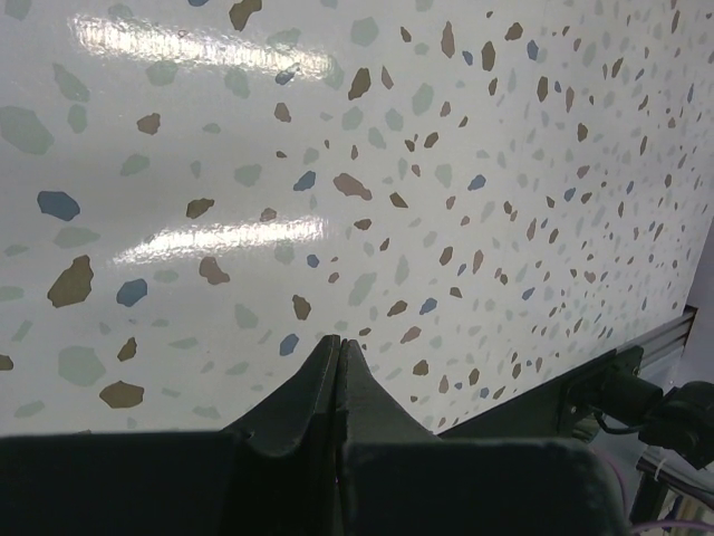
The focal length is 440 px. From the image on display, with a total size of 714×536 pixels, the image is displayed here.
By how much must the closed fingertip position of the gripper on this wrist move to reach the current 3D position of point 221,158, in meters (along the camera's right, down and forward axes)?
(-0.064, -0.082, 0.072)

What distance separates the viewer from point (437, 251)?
33.2cm

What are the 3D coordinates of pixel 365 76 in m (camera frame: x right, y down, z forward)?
(0.001, -0.114, 0.252)

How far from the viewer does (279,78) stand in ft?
0.737

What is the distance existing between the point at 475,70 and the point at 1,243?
0.288 metres

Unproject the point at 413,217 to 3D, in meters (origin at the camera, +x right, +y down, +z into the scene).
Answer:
(0.035, -0.038, 0.307)

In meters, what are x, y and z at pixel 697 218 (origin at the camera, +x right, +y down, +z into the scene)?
(0.485, -0.077, 0.625)

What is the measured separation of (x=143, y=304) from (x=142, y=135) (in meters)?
0.083

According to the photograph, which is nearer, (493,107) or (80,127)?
(80,127)

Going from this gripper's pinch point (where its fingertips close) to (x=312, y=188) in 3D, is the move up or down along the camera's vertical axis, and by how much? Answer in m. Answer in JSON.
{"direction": "up", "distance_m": 0.073}

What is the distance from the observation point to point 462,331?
381 mm

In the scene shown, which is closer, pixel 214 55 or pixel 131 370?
pixel 214 55

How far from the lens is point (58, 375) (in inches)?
8.16

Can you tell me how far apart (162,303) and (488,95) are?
0.257 metres

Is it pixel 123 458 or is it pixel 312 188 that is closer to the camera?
pixel 123 458

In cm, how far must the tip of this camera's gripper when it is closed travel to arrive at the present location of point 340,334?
15.5

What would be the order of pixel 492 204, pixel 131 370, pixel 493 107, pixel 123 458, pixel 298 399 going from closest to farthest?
pixel 123 458, pixel 298 399, pixel 131 370, pixel 493 107, pixel 492 204

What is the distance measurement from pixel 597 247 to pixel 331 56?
1.233 feet

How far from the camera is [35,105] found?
0.566ft

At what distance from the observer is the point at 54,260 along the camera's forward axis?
192mm

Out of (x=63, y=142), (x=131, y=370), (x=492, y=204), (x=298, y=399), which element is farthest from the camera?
(x=492, y=204)

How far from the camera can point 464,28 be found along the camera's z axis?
0.927 feet

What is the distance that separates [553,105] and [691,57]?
246 millimetres

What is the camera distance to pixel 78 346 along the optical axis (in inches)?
8.20

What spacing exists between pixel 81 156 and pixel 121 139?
0.018m

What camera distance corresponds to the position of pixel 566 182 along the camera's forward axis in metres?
0.404

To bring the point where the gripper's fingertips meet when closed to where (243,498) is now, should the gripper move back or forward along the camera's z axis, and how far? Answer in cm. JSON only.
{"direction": "back", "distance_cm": 10.9}
